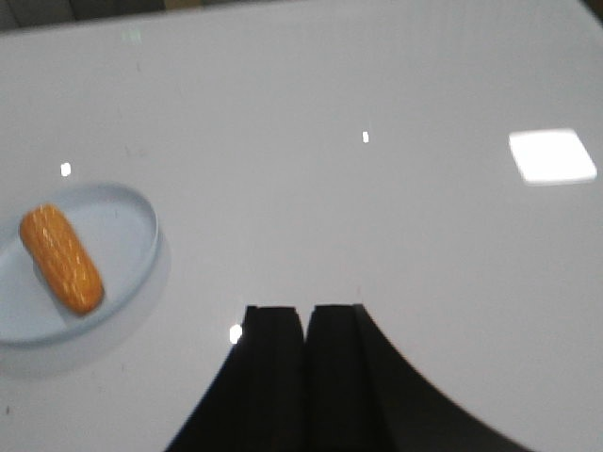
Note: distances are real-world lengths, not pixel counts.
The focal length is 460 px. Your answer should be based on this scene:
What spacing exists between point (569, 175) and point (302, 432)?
0.475m

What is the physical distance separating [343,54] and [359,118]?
0.167 meters

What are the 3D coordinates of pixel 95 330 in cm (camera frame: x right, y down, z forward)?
(-17.4, 9.9, 40.1)

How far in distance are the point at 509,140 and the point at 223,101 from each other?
365 mm

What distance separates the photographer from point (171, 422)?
33.5 cm

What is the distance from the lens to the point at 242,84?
0.666 metres

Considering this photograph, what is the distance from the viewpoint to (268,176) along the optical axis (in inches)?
20.29

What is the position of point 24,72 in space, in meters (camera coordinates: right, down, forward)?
(-0.454, -0.237, 0.774)

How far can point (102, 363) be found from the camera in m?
0.377

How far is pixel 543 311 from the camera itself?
362 millimetres

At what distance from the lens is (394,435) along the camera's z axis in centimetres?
6.8

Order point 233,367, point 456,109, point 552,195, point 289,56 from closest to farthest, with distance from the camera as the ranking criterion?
1. point 233,367
2. point 552,195
3. point 456,109
4. point 289,56

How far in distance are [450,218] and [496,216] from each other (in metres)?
0.041

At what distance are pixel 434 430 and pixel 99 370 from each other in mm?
363

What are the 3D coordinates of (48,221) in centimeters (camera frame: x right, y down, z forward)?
(-23.6, 0.6, 44.1)

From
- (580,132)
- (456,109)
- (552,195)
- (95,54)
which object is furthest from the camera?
(95,54)

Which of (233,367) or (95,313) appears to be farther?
(95,313)

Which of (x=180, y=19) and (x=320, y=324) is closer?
(x=320, y=324)

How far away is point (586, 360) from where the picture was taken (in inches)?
13.06

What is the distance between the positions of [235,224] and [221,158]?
114 mm

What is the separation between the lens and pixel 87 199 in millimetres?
512

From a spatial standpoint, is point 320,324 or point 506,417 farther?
point 506,417

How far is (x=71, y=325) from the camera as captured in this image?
402 mm
